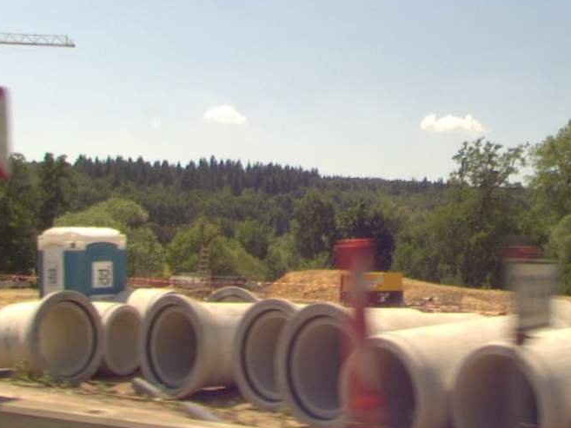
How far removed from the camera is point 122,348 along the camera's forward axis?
559 inches

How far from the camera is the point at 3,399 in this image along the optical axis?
28.5 ft

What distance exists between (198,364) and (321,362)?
203cm

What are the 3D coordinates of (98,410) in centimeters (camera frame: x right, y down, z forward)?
(-175, 178, 810)

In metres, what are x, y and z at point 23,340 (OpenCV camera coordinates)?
(-3.67, 1.73, 12.24)

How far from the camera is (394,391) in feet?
27.9

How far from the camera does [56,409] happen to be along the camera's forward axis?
8.11 meters

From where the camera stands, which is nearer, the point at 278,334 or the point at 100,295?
the point at 278,334

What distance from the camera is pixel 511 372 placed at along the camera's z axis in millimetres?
7786

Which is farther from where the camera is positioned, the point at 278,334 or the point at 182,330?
the point at 182,330

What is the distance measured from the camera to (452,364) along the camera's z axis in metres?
7.66

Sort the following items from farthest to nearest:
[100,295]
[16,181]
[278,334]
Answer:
[100,295] > [278,334] > [16,181]

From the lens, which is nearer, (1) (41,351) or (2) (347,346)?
(2) (347,346)

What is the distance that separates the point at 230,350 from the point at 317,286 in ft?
102

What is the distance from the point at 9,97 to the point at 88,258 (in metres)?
10.1

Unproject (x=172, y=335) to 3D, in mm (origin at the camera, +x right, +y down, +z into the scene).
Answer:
(-1564, 1637, 11964)

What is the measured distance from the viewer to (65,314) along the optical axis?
1311cm

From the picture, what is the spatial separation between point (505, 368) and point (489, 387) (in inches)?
9.2

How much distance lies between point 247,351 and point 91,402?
2.53 meters

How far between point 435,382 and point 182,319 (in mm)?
5250

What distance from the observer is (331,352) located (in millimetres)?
9763

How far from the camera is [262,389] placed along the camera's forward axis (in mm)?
10442

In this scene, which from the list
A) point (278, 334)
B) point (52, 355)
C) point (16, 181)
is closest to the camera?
point (16, 181)
